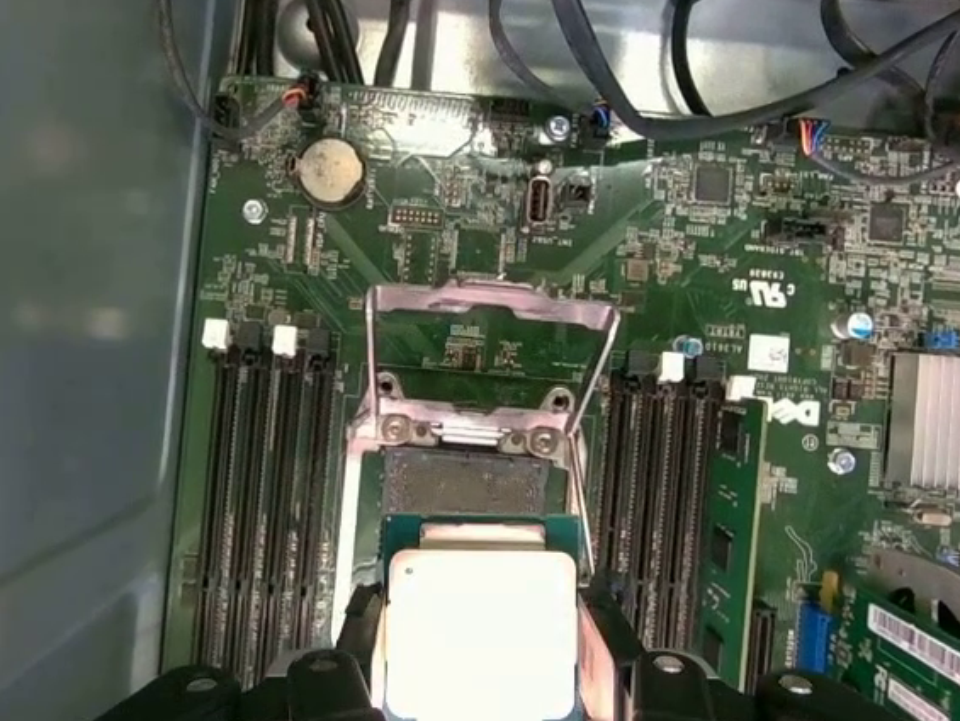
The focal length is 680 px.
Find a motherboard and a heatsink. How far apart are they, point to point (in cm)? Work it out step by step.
Motherboard: pixel (457, 245), depth ~ 21.8 cm
Heatsink: pixel (938, 439), depth ~ 20.7 cm
Difference in the image plane ~ 16.1 cm
Depth difference = 21.8 - 20.7 = 1.1 cm
Distance = sqrt(difference in the image plane**2 + depth difference**2) = sqrt(16.1**2 + 1.1**2) = 16.1 cm
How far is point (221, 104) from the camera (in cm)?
20.9
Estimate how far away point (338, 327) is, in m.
0.217
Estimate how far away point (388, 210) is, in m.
0.218
